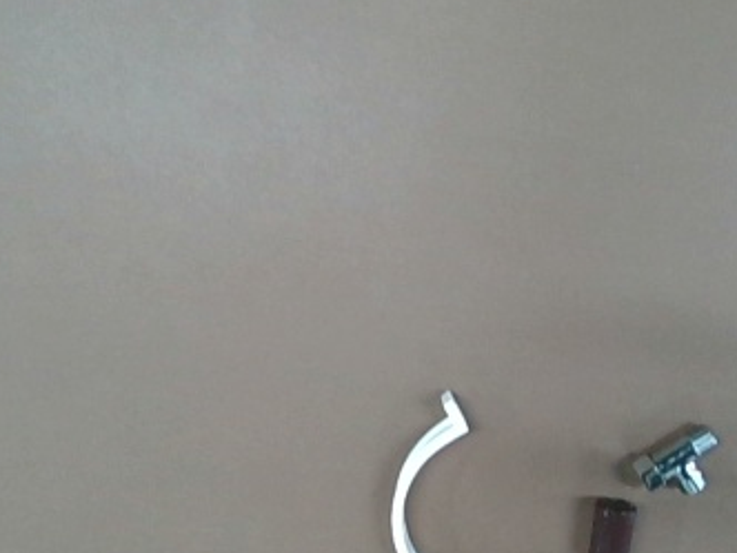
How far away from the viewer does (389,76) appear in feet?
1.972

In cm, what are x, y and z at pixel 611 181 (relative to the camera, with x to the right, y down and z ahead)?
(16.7, -6.4, 59.3)

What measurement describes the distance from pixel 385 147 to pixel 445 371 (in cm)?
16.3

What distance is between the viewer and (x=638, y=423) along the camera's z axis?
0.604 m

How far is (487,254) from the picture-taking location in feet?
1.984

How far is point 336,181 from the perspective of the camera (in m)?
0.610

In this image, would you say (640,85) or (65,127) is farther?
(65,127)

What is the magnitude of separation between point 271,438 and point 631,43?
37.2 centimetres

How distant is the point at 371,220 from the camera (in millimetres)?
611

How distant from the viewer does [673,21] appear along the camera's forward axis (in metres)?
0.580

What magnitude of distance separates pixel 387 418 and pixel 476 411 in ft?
0.212

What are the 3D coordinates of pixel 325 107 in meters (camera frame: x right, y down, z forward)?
(-0.029, -0.114, 0.607)

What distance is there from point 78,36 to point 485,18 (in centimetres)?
27.9

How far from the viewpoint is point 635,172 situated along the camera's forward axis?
59.1 cm

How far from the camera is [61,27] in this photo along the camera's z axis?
620 mm

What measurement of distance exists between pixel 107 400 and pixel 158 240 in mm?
126

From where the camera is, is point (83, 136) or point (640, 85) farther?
point (83, 136)

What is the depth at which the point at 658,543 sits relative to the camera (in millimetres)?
611

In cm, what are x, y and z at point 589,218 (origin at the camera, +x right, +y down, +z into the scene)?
(15.3, -3.9, 59.6)

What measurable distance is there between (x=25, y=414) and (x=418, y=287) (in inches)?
12.24
